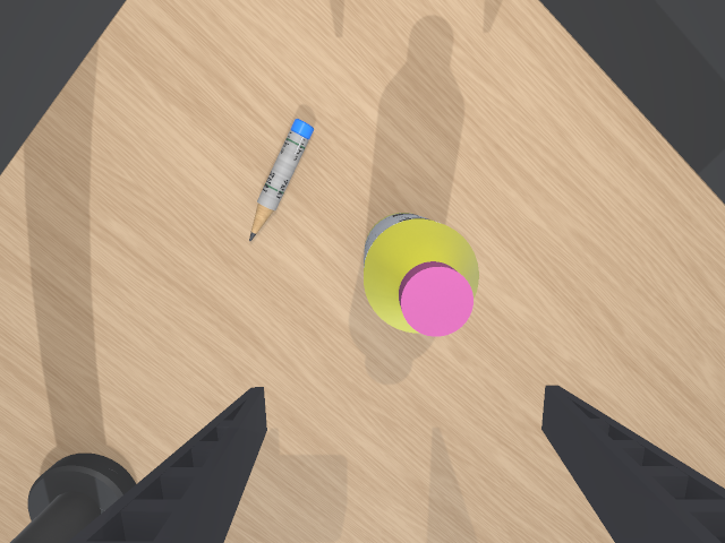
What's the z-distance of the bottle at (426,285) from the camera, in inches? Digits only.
6.3
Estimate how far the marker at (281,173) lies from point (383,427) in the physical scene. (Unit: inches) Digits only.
9.2
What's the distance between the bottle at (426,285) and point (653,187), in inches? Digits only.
10.2
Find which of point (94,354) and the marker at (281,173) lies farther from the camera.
point (94,354)
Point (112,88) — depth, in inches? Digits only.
11.6
